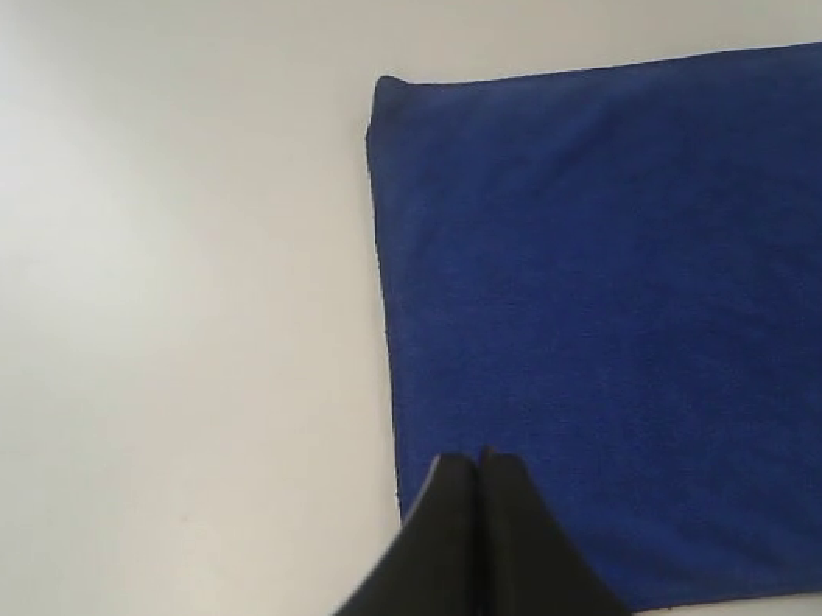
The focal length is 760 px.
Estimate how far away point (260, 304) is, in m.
0.403
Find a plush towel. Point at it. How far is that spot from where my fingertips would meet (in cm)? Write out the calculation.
Where the fingertips would meet: at (476, 510), depth ≈ 12.0 cm
Plush towel: at (674, 279), depth ≈ 38.9 cm
Ahead = object depth − fingertip depth = 38.9 − 12.0 = 26.9 cm
Right of the fingertips ≈ 10.4 cm
Down from the fingertips ≈ -4.5 cm
Straight-line distance = √(ahead² + right² + down²) = √(26.9² + 10.4² + (-4.5)²) = 29.2 cm
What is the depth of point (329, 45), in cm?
48.2
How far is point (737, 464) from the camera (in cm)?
34.8
